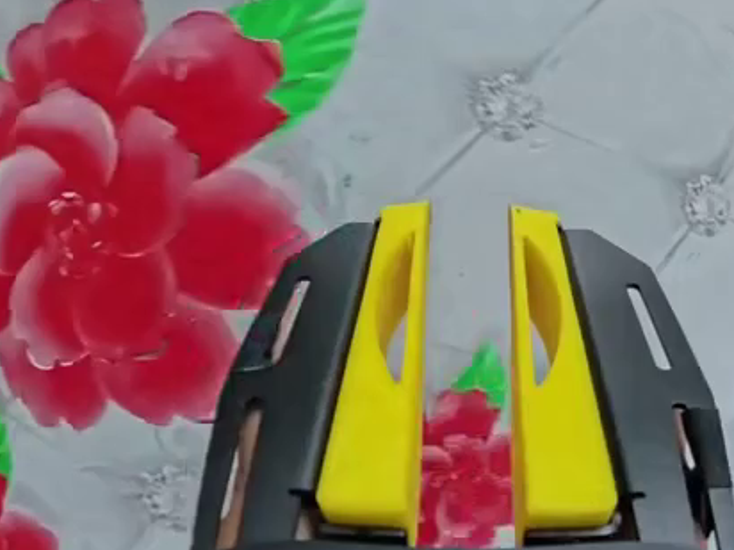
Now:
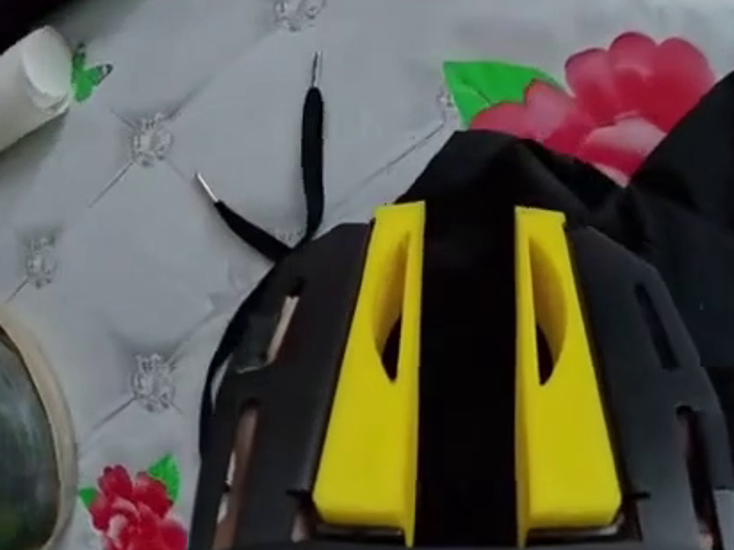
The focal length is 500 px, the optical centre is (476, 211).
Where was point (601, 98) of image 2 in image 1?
[32, 76]
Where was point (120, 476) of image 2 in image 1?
out of view
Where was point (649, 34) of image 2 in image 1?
out of view
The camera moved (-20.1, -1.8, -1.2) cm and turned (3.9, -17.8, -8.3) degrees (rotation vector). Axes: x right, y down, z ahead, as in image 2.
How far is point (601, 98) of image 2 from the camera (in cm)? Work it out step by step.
Match in image 1: (32, 76)
Lens distortion: too large to triangulate
Estimated depth ~ 25.1 cm
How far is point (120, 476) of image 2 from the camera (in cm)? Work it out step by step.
Match in image 1: out of view, so can't triangulate
Estimated depth ~ 23.5 cm
